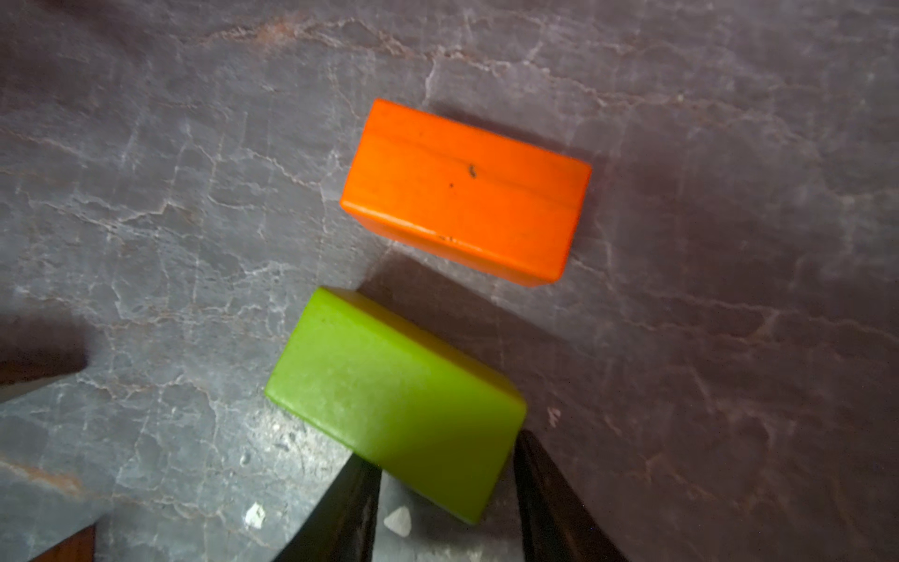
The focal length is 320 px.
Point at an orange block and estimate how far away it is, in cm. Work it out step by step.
Pixel: (467, 189)
Endpoints: (353, 160), (575, 230)
Apparent span = √((575 - 353)² + (230 - 160)²) = 233 px
Physical span ≈ 5.9 cm
Depth = focal length · physical span / apparent span = 320 · 5.9 / 233 = 8.1 cm
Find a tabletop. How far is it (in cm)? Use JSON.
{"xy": [145, 194], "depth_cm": 11.7}
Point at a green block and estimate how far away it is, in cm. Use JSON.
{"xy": [394, 404], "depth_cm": 7.7}
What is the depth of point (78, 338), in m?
0.113
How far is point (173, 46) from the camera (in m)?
0.122
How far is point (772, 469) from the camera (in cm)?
9.9
